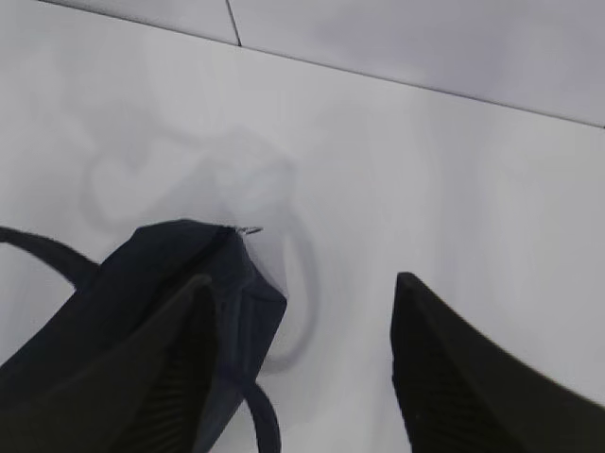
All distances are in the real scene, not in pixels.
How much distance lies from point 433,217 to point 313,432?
0.233 m

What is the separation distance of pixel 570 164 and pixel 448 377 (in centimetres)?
47.2

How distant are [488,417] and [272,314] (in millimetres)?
379

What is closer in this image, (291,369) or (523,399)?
(523,399)

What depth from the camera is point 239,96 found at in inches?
20.35

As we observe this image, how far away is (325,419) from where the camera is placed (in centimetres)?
42.2

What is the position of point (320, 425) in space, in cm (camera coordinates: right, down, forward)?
(1.5, 19.5, 42.1)

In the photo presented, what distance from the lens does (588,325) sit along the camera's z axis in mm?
432

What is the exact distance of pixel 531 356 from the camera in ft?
1.402

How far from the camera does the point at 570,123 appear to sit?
487mm

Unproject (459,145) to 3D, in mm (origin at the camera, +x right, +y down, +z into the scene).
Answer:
(163, -66, 487)

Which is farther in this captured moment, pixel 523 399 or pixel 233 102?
pixel 233 102

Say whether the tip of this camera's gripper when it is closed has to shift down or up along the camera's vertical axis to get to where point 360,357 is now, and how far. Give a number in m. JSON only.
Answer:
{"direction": "down", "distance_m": 0.113}

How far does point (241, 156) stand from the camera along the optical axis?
49.6 centimetres

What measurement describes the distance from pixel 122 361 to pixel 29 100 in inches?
21.59

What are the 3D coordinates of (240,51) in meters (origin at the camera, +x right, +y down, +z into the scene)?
(-0.073, -0.181, 0.534)

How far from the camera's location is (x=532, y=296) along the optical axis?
44.1 cm

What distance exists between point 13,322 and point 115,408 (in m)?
0.480

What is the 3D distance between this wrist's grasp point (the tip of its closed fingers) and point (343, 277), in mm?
339

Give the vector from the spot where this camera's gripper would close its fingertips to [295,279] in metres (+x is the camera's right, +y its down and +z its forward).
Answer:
(-0.008, 0.044, 0.336)

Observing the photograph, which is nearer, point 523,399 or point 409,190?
point 523,399

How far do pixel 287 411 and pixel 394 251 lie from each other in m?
0.181

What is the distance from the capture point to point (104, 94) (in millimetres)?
525

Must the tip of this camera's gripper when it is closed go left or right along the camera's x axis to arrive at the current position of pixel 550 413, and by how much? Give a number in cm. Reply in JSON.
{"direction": "right", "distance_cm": 3.5}

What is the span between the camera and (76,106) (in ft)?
1.714
